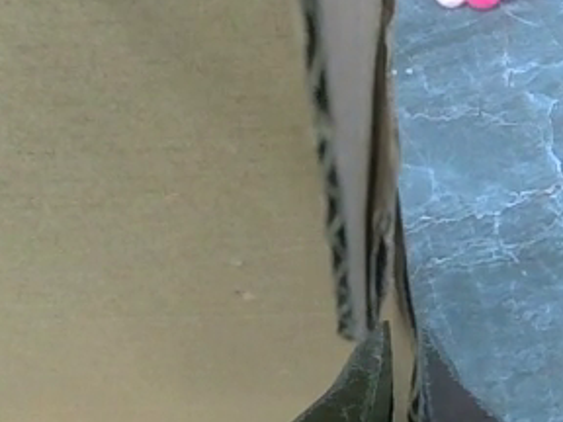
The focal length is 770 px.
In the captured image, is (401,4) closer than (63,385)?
No

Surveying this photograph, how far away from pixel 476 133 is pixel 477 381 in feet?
0.358

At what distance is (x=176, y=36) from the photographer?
0.094 metres

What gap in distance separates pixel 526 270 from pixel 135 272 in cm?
19.4

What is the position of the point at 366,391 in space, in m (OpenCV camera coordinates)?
(0.012, 0.025, 0.105)

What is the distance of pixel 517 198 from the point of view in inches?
12.20

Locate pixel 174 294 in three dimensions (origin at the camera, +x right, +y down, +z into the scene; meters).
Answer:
(-0.020, 0.016, 0.155)

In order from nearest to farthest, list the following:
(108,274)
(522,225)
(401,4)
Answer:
1. (108,274)
2. (522,225)
3. (401,4)

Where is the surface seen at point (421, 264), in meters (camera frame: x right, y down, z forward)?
(0.057, 0.022, 0.307)

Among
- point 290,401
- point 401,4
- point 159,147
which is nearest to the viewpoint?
point 159,147

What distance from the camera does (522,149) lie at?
0.319m

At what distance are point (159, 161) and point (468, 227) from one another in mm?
215

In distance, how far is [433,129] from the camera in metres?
0.331

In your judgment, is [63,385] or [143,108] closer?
[143,108]

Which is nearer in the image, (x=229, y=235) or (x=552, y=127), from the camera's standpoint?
(x=229, y=235)

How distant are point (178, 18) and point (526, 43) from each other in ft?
0.927

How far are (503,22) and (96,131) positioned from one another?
278mm

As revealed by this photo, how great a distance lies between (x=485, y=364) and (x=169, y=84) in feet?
0.714

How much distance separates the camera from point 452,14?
354 millimetres

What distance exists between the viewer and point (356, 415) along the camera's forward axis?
0.097 m

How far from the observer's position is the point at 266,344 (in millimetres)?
172

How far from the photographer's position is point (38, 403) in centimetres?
22.7

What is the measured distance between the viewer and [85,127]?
11.2 centimetres
